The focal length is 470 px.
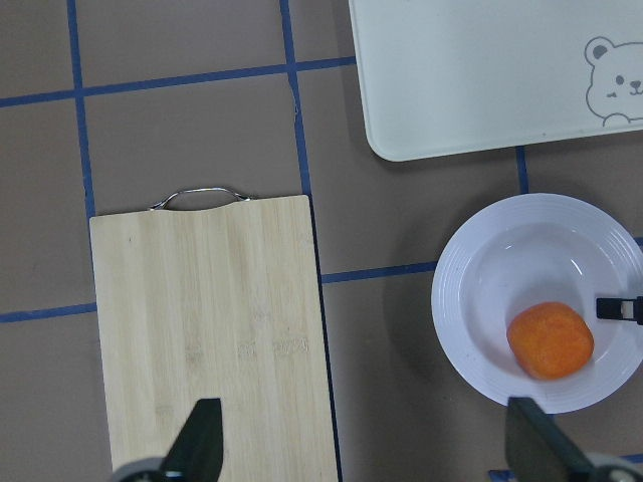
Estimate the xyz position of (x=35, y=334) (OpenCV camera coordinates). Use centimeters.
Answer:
(-32.1, 10.3, 51.8)

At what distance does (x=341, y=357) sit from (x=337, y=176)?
201 millimetres

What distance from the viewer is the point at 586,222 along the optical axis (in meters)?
0.485

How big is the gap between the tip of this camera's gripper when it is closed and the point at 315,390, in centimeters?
35.6

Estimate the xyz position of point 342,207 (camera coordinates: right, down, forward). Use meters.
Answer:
(0.020, -0.040, 0.517)

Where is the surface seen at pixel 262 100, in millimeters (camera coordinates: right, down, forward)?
(-68, -158, 519)

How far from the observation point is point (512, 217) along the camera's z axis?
485 mm

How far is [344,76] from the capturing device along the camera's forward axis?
1.702 ft

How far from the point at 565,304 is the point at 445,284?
13.5 cm

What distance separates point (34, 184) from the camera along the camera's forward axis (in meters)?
0.520

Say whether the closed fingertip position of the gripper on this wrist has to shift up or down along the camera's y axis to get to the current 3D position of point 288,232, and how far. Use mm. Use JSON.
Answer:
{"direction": "up", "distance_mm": 69}

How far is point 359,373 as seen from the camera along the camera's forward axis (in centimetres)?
51.4

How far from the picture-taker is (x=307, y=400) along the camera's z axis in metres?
0.501

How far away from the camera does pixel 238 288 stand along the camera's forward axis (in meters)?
0.503

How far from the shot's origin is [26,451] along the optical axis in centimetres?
51.6

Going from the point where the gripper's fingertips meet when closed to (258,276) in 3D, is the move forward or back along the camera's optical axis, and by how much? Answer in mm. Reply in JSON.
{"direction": "forward", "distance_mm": 342}

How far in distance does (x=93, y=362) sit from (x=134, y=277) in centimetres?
10.6

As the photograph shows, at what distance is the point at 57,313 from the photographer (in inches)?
20.38

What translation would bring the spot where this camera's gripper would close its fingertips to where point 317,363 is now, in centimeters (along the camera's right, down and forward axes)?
(-1.9, 7.2, 34.1)

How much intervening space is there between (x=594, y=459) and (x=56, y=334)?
2.000ft

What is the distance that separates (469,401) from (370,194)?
0.254 meters

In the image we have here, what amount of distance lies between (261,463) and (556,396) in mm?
319
